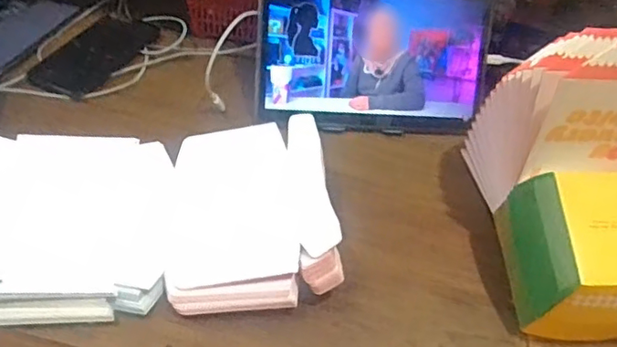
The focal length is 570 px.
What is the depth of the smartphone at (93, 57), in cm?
68.2
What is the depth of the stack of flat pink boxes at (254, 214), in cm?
50.0
